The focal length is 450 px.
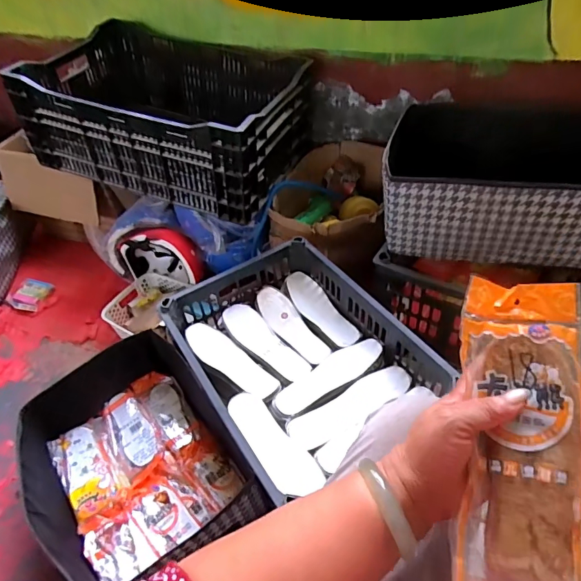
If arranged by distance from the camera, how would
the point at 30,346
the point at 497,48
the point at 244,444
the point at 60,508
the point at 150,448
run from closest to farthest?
1. the point at 244,444
2. the point at 60,508
3. the point at 150,448
4. the point at 497,48
5. the point at 30,346

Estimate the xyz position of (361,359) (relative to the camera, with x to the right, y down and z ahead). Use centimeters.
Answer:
(13.4, 12.9, 82.9)

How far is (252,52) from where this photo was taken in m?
1.186

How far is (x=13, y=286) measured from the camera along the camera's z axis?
1.378 metres

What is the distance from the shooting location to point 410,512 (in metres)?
0.308

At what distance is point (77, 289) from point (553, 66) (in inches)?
52.70

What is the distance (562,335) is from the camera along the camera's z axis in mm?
338

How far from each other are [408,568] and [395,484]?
11.2 cm

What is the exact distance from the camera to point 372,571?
0.303m

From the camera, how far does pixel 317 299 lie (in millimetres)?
968

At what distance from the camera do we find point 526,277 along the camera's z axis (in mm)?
1167

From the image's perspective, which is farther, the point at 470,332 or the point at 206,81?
the point at 206,81

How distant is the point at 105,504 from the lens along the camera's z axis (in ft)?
2.715

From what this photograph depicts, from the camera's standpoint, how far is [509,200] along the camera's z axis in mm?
768

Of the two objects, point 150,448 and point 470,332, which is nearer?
point 470,332

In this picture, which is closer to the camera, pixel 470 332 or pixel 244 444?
pixel 470 332

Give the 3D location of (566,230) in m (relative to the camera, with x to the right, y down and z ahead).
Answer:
(0.483, -0.106, 0.780)

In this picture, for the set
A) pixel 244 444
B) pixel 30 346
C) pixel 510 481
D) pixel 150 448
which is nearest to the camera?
pixel 510 481

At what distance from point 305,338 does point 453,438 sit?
0.605 m

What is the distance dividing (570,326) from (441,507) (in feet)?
0.554

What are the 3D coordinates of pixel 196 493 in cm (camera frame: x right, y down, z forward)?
(-17.8, 38.2, 83.1)

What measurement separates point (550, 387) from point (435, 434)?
0.093 metres

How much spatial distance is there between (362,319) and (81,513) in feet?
2.102
